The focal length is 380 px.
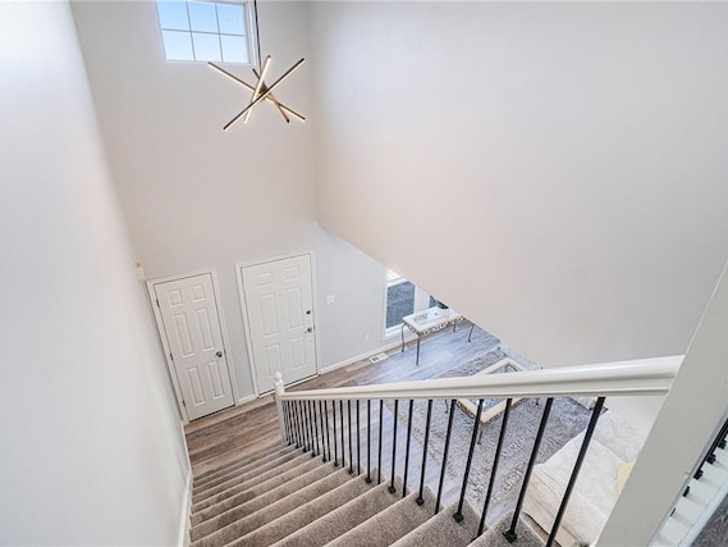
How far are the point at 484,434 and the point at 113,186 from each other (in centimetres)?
435

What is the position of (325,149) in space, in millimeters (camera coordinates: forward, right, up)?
(4147, -412, 1345)

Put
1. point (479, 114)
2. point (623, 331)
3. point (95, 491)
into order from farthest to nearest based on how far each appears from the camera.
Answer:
point (479, 114), point (623, 331), point (95, 491)

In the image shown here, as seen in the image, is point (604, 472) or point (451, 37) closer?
point (451, 37)

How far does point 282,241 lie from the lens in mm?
4535

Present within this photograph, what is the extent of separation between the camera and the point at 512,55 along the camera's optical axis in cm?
202

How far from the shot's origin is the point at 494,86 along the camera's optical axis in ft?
7.05

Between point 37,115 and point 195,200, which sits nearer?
point 37,115

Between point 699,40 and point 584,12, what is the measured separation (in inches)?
19.7

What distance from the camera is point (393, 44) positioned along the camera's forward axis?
9.37 ft

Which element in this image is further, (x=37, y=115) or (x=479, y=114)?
(x=479, y=114)

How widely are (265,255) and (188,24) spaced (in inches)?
90.8

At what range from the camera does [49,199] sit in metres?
1.34

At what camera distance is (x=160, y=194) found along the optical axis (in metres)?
3.70

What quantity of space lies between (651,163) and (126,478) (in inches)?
98.1

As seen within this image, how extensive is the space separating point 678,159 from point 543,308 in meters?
0.97

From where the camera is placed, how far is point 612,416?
384 centimetres

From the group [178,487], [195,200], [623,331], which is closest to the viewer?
[623,331]

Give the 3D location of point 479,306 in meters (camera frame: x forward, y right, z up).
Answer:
(2.61, 0.79, -0.23)

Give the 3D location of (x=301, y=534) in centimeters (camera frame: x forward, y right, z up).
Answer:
(174, -28, -119)

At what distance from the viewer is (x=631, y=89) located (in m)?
1.59

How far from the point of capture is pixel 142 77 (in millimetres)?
3329

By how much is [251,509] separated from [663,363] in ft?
8.21
